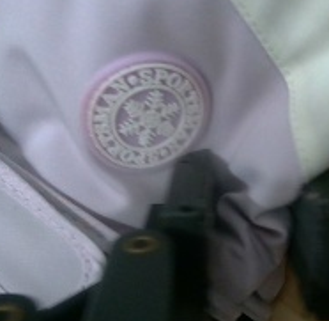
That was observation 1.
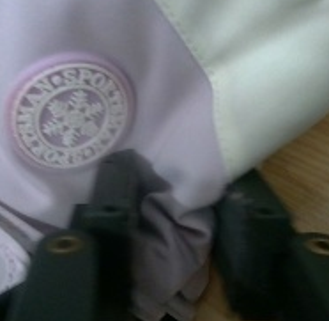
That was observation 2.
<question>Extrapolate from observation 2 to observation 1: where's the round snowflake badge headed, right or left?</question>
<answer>right</answer>
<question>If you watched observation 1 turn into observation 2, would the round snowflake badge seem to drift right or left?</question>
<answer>left</answer>
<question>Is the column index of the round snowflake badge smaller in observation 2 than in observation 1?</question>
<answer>yes</answer>
